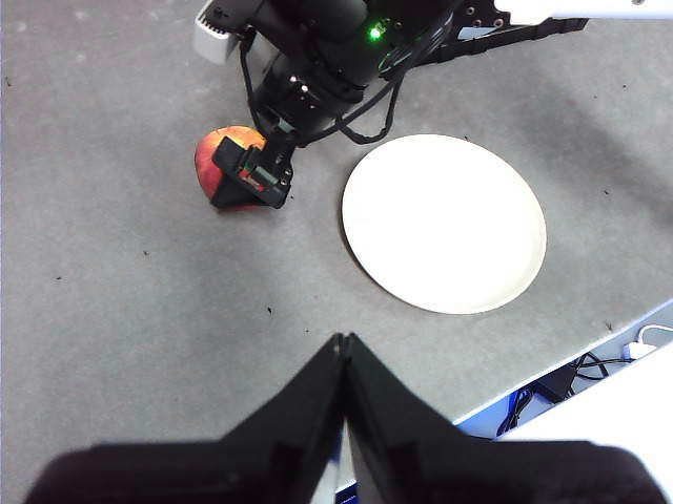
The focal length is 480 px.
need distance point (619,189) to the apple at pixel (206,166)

446 millimetres

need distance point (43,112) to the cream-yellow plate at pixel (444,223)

427 millimetres

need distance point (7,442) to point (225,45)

331 millimetres

